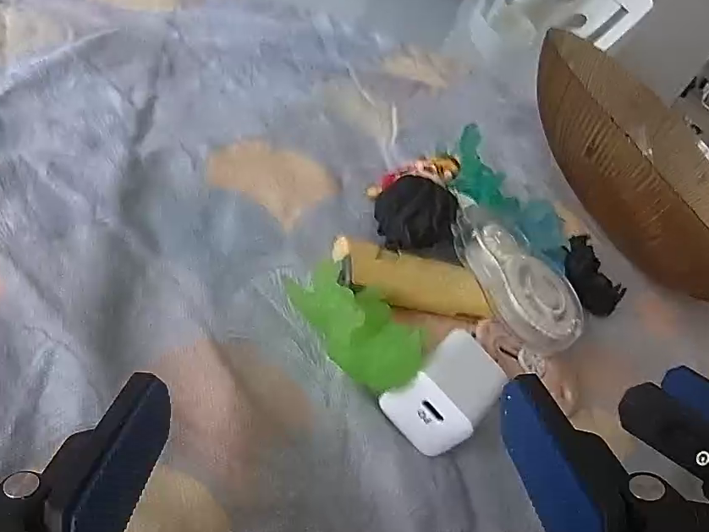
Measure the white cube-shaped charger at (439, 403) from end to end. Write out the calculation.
Actual size ≈ 3.7 cm
Edge pixels: (404, 435), (491, 356)
Size in pixels = √((491 − 404)² + (435 − 356)²) = 118 px
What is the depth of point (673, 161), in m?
0.405
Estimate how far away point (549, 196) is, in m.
0.311
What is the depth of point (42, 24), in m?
0.205
